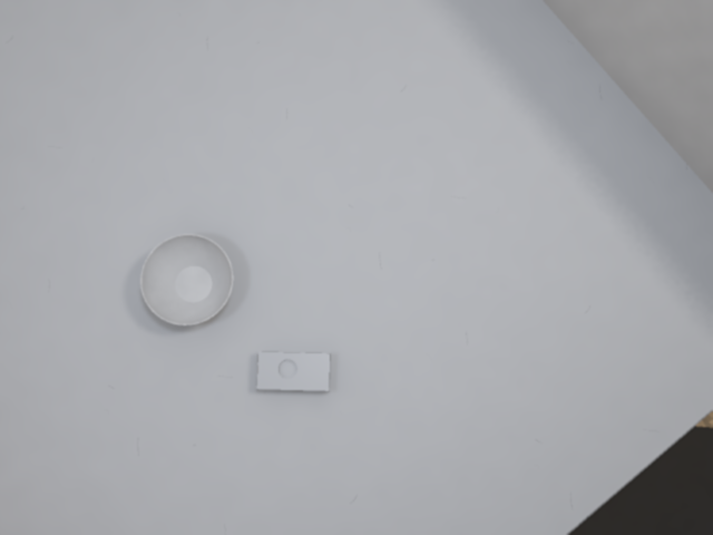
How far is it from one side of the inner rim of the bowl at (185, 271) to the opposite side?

3.8 in

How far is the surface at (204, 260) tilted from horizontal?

44 deg

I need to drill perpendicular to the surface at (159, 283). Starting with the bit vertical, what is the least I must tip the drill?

48 deg

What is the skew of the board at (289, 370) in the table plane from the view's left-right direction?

1 deg

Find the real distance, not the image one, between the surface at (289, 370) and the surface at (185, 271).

6.4 in

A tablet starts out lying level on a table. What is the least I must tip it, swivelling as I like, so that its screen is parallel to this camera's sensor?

10 deg

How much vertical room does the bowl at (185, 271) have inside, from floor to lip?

1.4 in

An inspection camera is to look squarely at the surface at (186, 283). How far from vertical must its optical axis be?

0 deg

